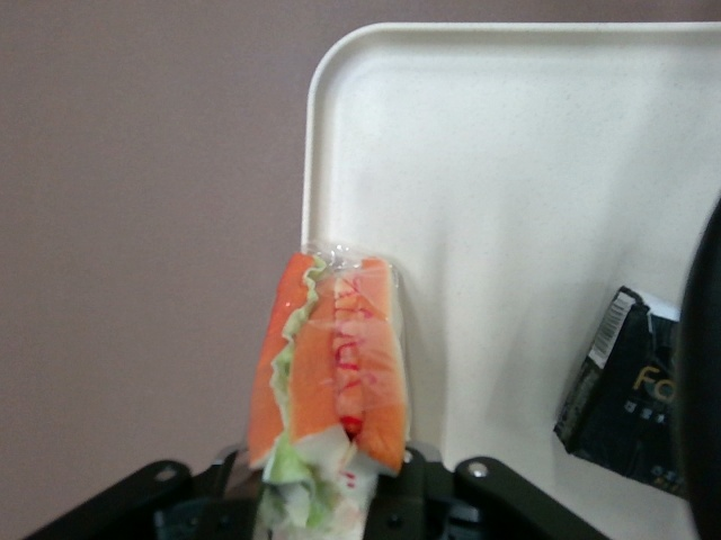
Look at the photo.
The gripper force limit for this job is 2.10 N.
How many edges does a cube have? Twelve edges
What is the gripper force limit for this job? The gripper force limit is 2.10 N.
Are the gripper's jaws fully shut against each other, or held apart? The jaws are held apart, with an item between them.
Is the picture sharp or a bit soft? The picture is a bit soft and slightly blurry.
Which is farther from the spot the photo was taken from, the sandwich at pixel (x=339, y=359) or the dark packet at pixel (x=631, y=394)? The dark packet
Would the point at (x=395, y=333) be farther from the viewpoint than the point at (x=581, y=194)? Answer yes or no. No
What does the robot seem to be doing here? It seems to be moving a wrapped food item onto or off a tray.
